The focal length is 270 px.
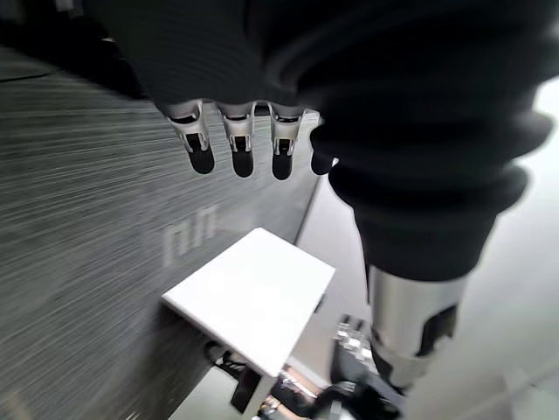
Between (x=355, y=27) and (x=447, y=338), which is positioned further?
(x=447, y=338)

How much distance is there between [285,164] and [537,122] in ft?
0.530

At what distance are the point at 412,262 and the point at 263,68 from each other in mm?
57

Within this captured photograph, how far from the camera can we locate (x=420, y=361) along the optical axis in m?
0.132

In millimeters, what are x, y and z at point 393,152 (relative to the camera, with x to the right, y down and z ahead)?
(20, -13, 50)

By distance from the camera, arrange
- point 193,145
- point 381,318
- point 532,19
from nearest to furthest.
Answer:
1. point 532,19
2. point 381,318
3. point 193,145

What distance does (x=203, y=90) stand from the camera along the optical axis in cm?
7.9

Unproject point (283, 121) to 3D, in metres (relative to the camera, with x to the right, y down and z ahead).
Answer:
(-0.001, -0.056, 0.148)

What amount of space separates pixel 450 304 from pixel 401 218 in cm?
4.7

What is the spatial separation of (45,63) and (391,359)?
29.5cm

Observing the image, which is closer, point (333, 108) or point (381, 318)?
point (333, 108)

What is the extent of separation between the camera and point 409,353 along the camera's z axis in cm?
12.2

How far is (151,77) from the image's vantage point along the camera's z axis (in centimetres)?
7.5

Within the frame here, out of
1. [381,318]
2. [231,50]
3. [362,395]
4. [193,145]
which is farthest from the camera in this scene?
[362,395]

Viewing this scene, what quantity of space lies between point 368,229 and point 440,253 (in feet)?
0.054

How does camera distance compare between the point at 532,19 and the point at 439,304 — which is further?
the point at 439,304

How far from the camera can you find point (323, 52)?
51mm

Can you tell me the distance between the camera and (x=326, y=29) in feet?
0.154

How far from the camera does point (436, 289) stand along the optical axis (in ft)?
0.245

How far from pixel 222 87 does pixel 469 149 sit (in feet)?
0.205

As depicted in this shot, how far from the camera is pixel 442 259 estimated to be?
0.064 m

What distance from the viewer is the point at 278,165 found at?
0.663ft

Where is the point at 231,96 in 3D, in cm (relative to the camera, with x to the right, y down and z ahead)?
(-1.6, -3.7, 7.9)
